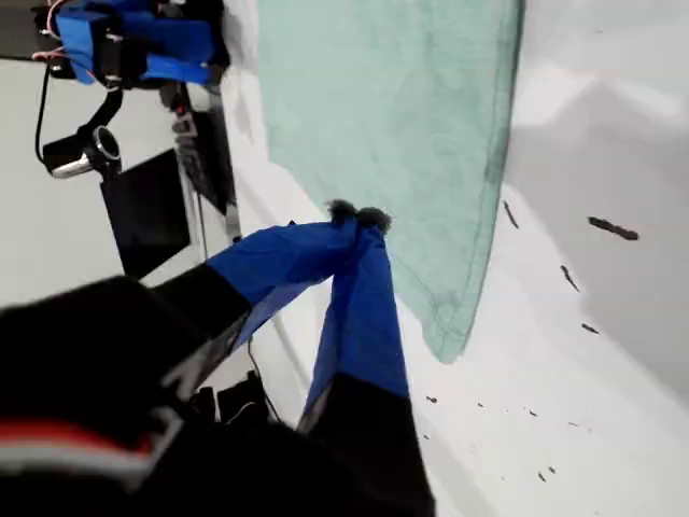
### What's the depth of the point at [509, 259] in this frame?
[A] 323 millimeters [B] 118 millimeters [C] 195 millimeters [D] 533 millimeters
[C] 195 millimeters

### What's the depth of the point at [491, 273] in this frame?
[A] 903 millimeters [B] 433 millimeters [C] 1883 millimeters [D] 208 millimeters
[D] 208 millimeters

### What's the depth of the point at [491, 324] in this frame?
[A] 116 millimeters [B] 215 millimeters
[B] 215 millimeters

### What's the depth of the point at [491, 147] in this frame?
[A] 191 millimeters [B] 379 millimeters
[A] 191 millimeters

### What's the depth of the point at [576, 502] in this frame?
[A] 94 millimeters [B] 189 millimeters
[B] 189 millimeters

### What's the depth of the point at [577, 490] in this frame?
[A] 91 millimeters [B] 387 millimeters [C] 187 millimeters
[C] 187 millimeters

